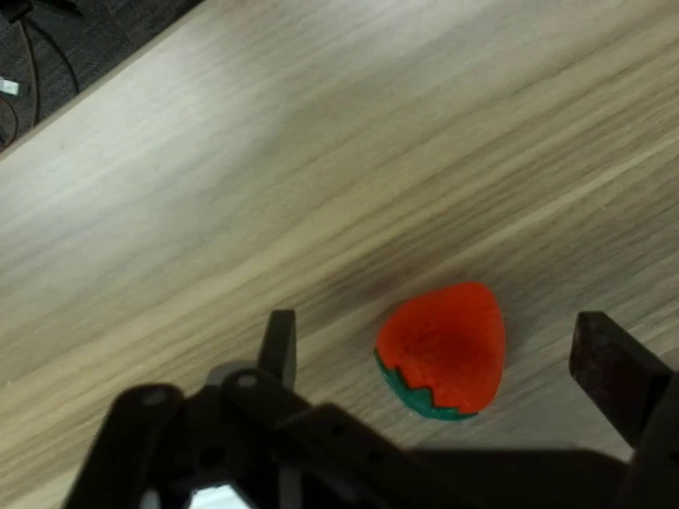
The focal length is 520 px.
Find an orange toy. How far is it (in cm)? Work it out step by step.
Location: (448, 347)
Endpoints: (424, 293), (465, 418)
Size in pixels = √((465 − 424)² + (418 − 293)²) = 132 px
True size ≈ 4.4 cm
Depth = focal length × true size / size in pixels = 520 × 4.4 / 132 = 17.3 cm
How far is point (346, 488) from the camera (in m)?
0.080
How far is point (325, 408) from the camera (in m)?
0.097
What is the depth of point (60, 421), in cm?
22.4
